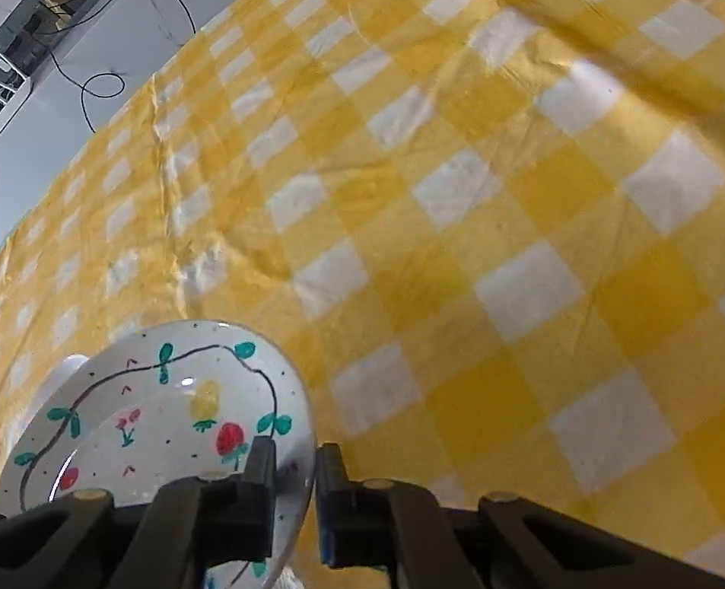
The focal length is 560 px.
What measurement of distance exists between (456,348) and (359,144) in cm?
12.5

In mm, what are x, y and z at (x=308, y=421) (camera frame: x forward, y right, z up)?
(157, -15, -36)

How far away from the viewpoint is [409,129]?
0.856ft

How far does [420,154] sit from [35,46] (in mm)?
1702

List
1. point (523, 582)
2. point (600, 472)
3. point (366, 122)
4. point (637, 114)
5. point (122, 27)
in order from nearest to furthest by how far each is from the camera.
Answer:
point (523, 582)
point (600, 472)
point (637, 114)
point (366, 122)
point (122, 27)

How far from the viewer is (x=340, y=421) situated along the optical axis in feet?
0.683

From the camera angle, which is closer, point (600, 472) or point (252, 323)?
point (600, 472)

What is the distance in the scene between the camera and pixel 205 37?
0.461 meters

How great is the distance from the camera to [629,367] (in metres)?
0.161

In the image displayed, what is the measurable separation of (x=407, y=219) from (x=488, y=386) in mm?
84

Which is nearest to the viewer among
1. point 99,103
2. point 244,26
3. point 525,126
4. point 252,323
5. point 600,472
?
point 600,472

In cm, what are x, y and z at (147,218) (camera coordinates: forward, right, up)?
(36.1, -14.3, 5.2)

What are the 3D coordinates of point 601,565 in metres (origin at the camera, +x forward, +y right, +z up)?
(0.070, 0.035, -0.038)

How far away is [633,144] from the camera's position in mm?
192

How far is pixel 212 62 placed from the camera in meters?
0.423

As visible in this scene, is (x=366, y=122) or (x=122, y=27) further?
(x=122, y=27)

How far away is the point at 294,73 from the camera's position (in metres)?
0.343

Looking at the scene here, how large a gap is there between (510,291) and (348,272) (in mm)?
73

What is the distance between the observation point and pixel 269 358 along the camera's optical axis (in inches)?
7.04

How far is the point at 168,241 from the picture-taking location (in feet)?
1.087

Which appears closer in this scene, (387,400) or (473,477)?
(473,477)

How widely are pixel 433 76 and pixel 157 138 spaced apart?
23.7 cm

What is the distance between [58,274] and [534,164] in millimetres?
367
